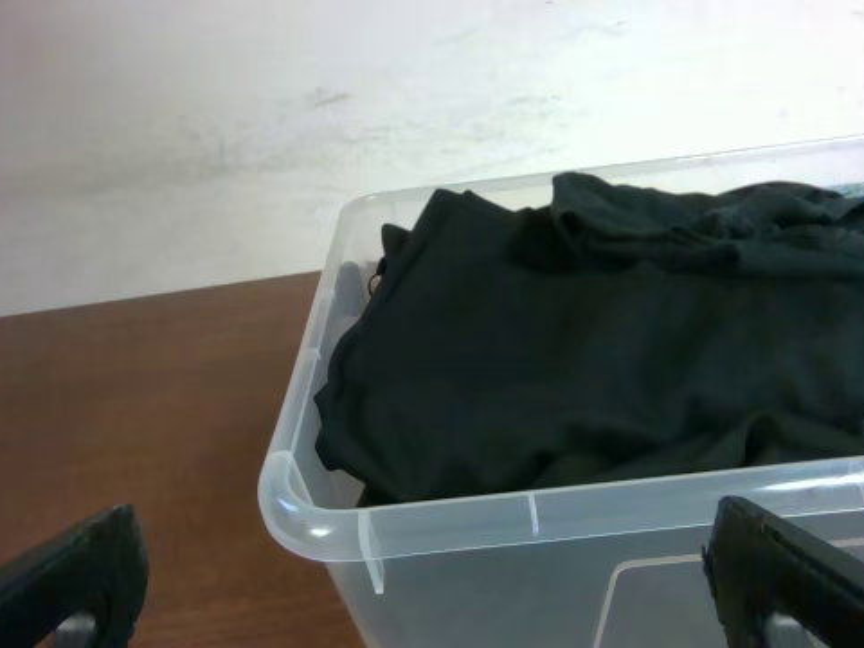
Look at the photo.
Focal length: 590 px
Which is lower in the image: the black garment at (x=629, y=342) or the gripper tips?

In the image, the gripper tips appear lower than the black garment at (x=629, y=342).

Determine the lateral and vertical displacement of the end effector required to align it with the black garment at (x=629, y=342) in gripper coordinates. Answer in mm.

You'd move 70 mm right and 23 mm down.

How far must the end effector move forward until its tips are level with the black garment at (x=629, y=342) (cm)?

Roughly 11.0 cm ahead of the tips.

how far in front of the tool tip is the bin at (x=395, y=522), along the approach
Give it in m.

Around 0.039 m forward.

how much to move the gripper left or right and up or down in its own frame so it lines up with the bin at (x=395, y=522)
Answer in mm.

Move the gripper 8 mm left and 36 mm down.

